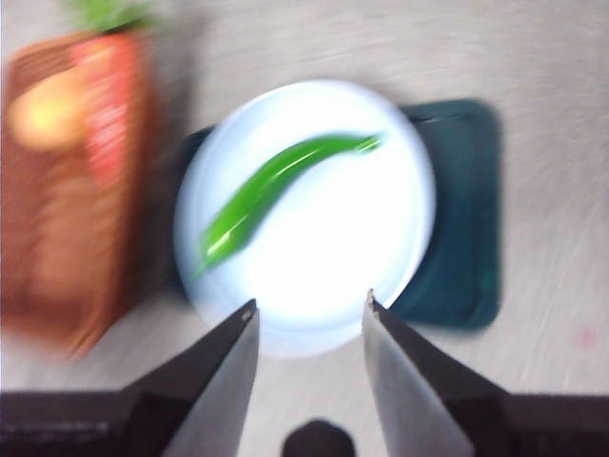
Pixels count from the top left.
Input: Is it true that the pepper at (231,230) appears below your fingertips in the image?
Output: no
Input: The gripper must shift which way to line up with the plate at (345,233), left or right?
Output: right
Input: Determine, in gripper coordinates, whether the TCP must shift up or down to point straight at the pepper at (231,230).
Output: down
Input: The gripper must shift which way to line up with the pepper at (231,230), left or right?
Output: left
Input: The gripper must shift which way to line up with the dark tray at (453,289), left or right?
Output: right
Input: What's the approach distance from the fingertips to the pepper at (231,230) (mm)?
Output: 196
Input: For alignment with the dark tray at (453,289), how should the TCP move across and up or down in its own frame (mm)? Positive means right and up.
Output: (91, -67)
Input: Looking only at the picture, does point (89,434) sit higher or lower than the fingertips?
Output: lower
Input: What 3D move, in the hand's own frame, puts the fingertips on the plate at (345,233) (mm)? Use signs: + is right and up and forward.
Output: (24, -46, 186)
